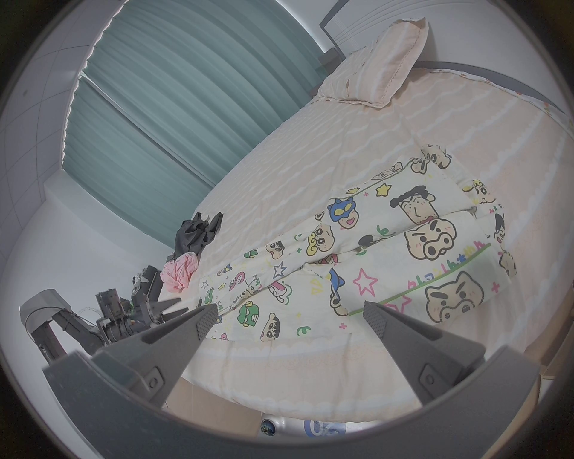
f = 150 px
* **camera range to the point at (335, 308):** 0.159 metres
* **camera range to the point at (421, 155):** 0.179 metres
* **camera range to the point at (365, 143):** 0.292 metres
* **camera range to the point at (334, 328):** 0.147 metres
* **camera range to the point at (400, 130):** 0.242 metres
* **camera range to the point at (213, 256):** 0.497 metres
